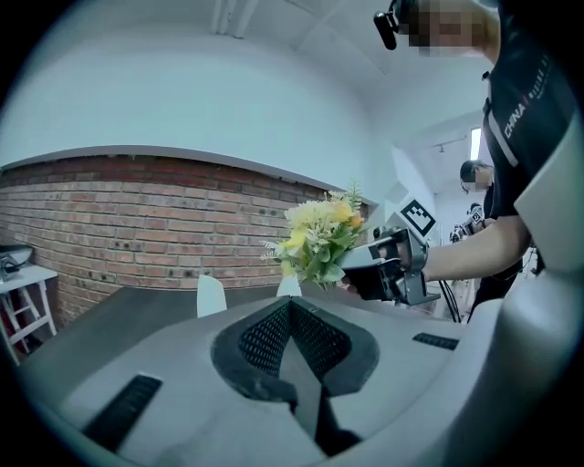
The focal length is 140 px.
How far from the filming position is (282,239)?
86.5 centimetres

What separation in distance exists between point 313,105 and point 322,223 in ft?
4.040

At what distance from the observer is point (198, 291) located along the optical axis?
0.902ft

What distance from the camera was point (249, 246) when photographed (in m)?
0.761

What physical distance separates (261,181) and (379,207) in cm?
117.5

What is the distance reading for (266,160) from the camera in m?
0.681

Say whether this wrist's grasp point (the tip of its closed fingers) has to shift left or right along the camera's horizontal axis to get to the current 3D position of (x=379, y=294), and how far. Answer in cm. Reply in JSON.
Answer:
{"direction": "right", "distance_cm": 13.8}

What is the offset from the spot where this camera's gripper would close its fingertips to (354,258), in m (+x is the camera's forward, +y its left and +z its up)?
(0.067, -0.078, 0.016)

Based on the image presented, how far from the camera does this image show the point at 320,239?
0.173 m

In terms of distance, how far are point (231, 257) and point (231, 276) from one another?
0.353 ft

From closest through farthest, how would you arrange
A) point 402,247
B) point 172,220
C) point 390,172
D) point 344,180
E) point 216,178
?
point 402,247 < point 172,220 < point 216,178 < point 344,180 < point 390,172

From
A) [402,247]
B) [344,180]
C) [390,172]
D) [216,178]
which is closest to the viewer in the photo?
[402,247]

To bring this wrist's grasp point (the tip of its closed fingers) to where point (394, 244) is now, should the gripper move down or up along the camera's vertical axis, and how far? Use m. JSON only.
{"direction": "up", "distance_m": 0.034}

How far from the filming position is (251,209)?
30.42 inches

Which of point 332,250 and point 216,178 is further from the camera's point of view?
point 216,178

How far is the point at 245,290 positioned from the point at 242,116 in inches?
38.32

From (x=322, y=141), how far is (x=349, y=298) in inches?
40.95

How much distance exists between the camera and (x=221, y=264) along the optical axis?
0.680 metres

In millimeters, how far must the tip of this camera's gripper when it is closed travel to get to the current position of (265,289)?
712

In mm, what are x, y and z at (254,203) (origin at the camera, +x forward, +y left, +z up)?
(782, 222, 162)

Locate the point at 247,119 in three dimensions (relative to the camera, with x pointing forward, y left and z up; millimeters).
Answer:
(626, 248, 632)

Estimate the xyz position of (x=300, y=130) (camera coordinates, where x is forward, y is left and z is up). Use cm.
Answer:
(80.0, -5.8, 67.3)

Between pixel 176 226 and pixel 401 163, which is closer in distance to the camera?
pixel 176 226

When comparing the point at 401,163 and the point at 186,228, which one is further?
the point at 401,163

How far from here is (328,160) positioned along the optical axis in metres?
0.906

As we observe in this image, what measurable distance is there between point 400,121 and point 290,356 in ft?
6.936

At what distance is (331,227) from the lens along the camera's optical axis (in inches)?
6.84
